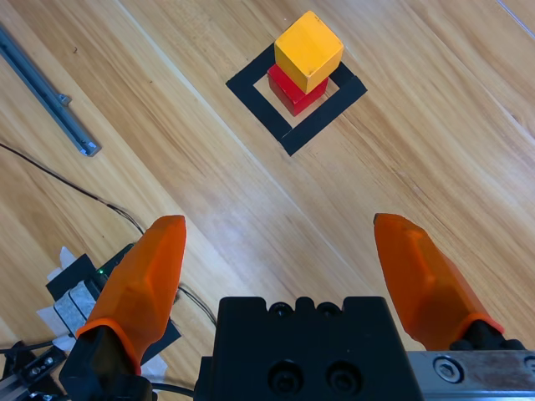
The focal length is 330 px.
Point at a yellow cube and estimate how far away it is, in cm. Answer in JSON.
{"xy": [309, 50], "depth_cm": 25.4}
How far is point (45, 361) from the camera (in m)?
0.331
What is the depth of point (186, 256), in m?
0.336
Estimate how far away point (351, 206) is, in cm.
32.7
